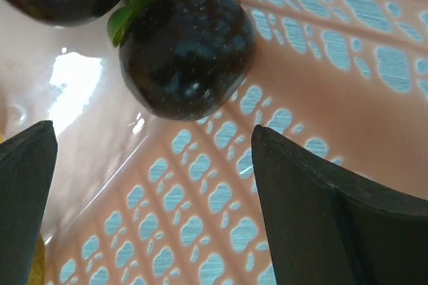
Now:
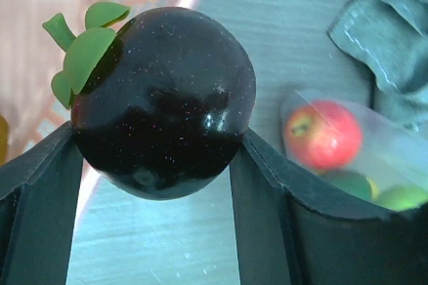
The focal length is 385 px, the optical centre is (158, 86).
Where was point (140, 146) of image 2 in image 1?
moved
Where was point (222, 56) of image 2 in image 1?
moved
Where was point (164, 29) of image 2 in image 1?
moved
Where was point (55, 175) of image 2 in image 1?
on the gripper
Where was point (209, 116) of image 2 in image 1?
moved
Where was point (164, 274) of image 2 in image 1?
out of view
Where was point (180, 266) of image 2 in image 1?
out of view
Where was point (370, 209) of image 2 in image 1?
on the gripper
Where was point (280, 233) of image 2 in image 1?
on the gripper
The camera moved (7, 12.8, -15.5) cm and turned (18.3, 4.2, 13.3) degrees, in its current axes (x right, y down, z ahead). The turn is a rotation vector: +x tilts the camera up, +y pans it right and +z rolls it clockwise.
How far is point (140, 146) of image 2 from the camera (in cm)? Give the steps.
Same point in image 1: it moved, so can't triangulate
Estimated depth ≈ 11.4 cm
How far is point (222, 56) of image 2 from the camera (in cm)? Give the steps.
Same point in image 1: it moved, so can't triangulate
Estimated depth ≈ 12.0 cm
